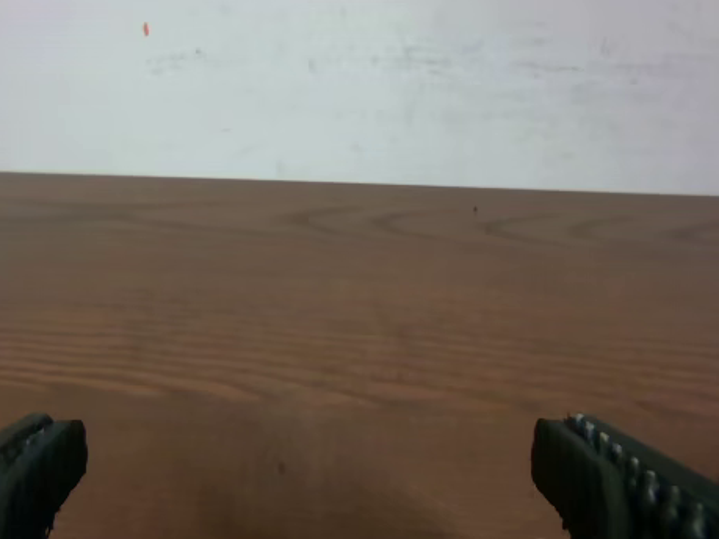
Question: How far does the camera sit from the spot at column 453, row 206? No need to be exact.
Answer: Around 57 cm

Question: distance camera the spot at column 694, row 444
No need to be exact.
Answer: Around 31 cm

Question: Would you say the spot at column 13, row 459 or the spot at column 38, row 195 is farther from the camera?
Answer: The spot at column 38, row 195

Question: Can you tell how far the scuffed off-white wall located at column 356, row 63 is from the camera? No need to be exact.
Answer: Around 54 cm

